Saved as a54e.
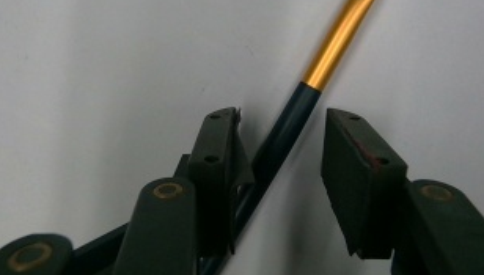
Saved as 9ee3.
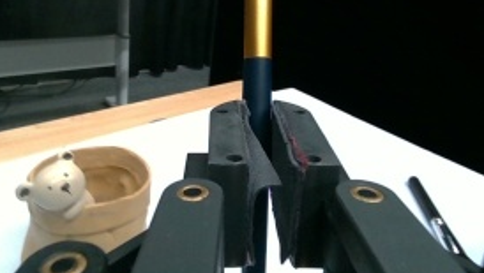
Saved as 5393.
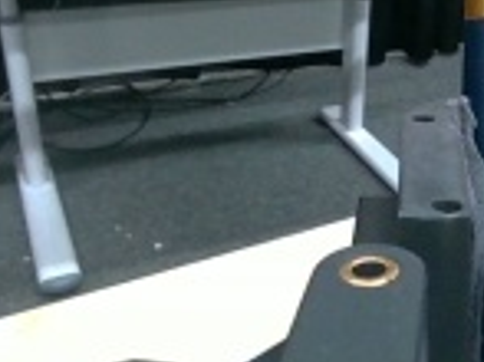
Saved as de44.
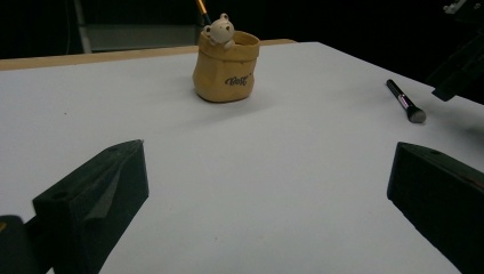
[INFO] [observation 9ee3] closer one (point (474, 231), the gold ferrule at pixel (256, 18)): gold ferrule at pixel (256, 18)
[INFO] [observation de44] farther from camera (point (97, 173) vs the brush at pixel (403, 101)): brush at pixel (403, 101)
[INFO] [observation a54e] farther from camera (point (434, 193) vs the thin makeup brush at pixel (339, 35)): thin makeup brush at pixel (339, 35)
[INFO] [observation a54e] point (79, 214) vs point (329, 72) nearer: point (329, 72)
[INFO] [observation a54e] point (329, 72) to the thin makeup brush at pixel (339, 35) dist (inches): 0.5
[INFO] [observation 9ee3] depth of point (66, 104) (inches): 76.0
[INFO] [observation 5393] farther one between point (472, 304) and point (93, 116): point (93, 116)
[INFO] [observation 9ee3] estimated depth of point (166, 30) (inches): 92.4
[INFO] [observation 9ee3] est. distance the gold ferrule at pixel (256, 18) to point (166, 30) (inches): 92.9
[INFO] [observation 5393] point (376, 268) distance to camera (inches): 2.9
